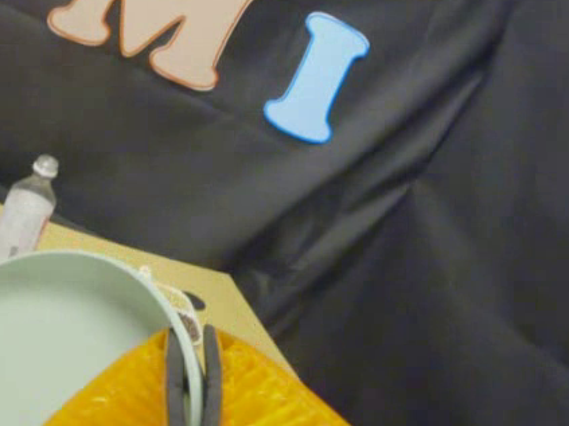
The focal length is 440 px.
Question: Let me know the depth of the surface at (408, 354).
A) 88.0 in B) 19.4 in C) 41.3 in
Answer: C)

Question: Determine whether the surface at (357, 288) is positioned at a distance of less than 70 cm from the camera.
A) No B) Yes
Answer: A)

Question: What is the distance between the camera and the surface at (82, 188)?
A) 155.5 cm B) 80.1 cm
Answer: B)

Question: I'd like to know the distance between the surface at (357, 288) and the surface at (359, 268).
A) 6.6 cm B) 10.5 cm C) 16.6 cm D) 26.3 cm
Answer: A)

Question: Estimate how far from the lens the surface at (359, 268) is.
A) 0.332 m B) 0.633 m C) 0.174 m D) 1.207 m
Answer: D)

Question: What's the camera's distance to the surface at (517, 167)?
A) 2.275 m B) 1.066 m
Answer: B)

